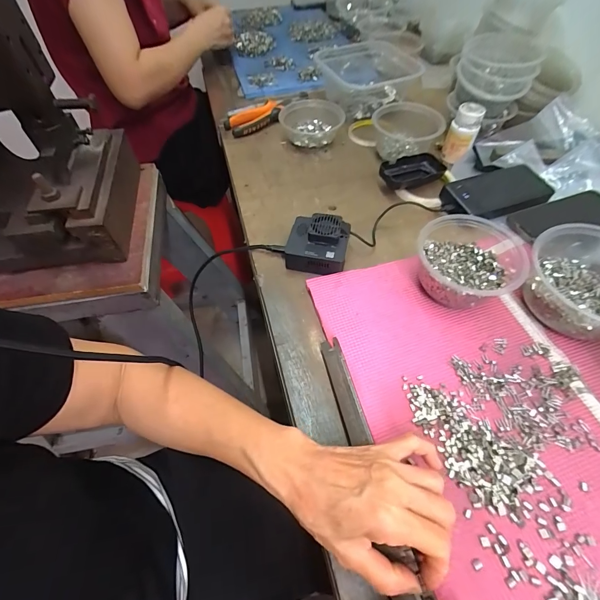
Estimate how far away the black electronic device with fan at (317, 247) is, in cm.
43.8
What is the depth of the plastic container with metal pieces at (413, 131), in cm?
56.8
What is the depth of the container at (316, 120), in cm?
60.5
